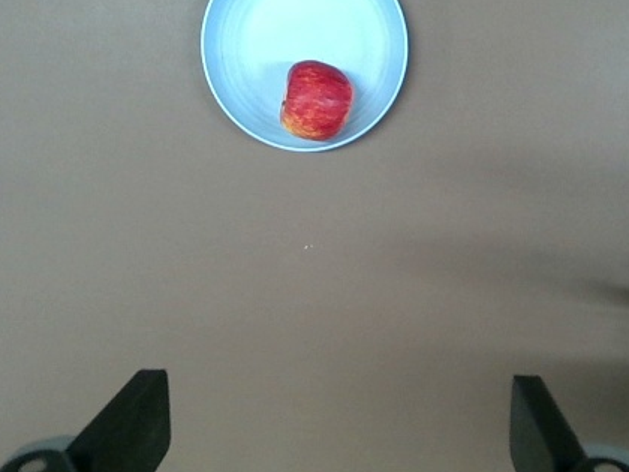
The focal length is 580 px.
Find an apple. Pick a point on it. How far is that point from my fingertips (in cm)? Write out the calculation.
Where the fingertips would meet: pixel (341, 408), depth ~ 16.4 cm
Apple: pixel (318, 101), depth ~ 51.3 cm
Forward = object depth - fingertip depth = 51.3 - 16.4 = 34.9 cm
Right of the fingertips ~ -4.2 cm
Down from the fingertips ~ -14.0 cm
Total distance = sqrt(forward**2 + right**2 + down**2) = sqrt(34.9**2 + (-4.2)**2 + (-14.0)**2) = 37.8 cm
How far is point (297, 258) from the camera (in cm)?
61.9
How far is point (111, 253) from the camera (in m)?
0.62
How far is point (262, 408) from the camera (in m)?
0.65
